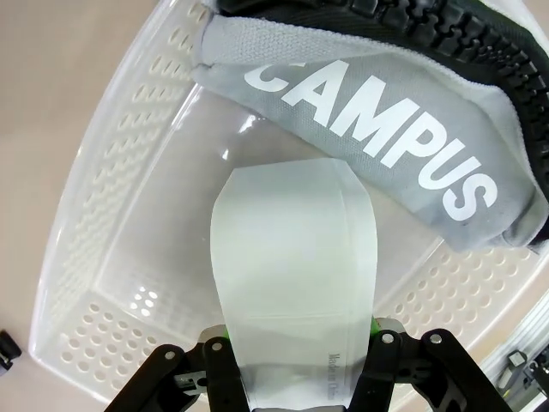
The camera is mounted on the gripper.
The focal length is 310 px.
Range to the spot at pixel (170, 103) in mm?
Answer:
139
Range to the pouch at (377, 129) in mm?
Answer:
141
Range to the basket floor at (164, 258) in mm?
Answer:
193
Range to the spot at pixel (293, 89) in mm?
Answer:
135
Range to the spot at pixel (73, 111) in mm?
Answer:
156
